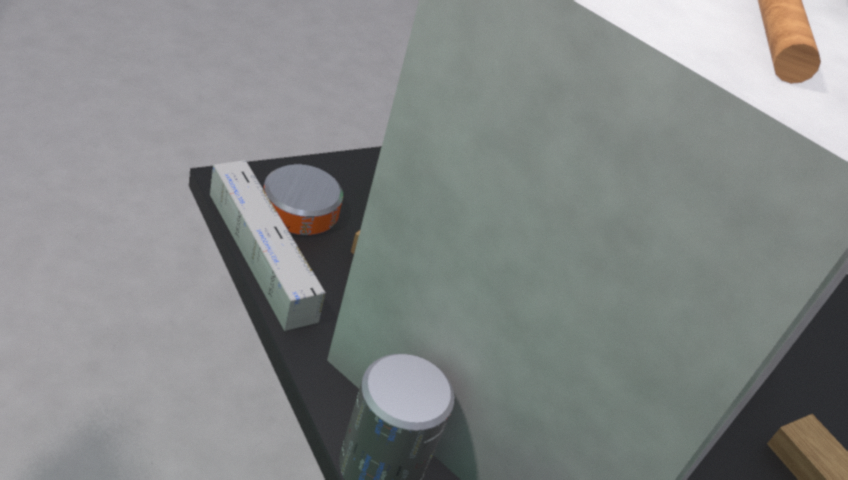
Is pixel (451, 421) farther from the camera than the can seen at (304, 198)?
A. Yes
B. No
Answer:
B
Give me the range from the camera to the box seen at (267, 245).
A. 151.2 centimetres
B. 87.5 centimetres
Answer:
B
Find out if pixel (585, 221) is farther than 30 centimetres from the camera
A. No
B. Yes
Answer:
B
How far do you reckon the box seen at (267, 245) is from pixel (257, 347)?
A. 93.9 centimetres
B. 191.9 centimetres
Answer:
A
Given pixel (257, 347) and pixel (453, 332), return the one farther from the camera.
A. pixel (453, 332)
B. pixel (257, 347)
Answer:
B
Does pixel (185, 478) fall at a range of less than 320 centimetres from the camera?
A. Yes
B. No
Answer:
A
